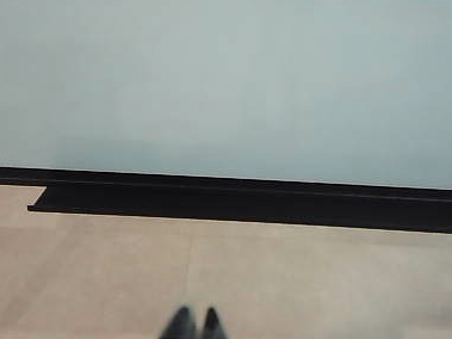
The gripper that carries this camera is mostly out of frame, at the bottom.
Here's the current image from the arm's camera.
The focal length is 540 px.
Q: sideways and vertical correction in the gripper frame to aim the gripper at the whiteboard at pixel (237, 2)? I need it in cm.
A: 0.3 centimetres to the left, 7.0 centimetres down
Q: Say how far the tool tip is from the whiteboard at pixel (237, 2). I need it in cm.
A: roughly 41.5 centimetres
